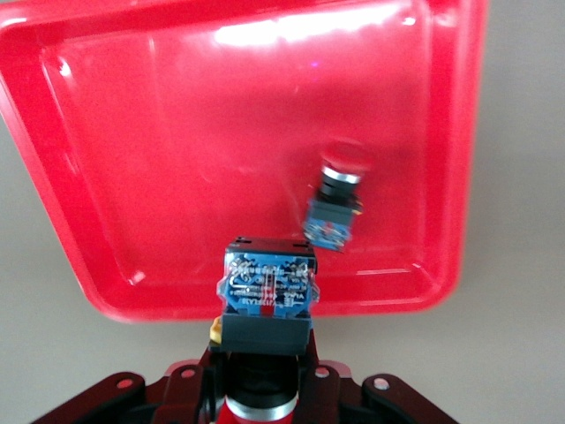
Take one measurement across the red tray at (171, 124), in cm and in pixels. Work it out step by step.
True size ~ 33.2 cm
Edges: (24, 160), (470, 160)
Apparent size = 470 - 24 = 446 px
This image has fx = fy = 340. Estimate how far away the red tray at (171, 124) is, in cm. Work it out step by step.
Distance = focal length * true size / apparent size = 340 * 33.2 / 446 = 25.3 cm
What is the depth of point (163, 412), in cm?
8.9
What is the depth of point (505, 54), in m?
0.230
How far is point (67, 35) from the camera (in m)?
0.243
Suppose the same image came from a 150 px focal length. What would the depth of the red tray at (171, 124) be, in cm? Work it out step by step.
Distance = focal length * true size / apparent size = 150 * 33.2 / 446 = 11.2 cm
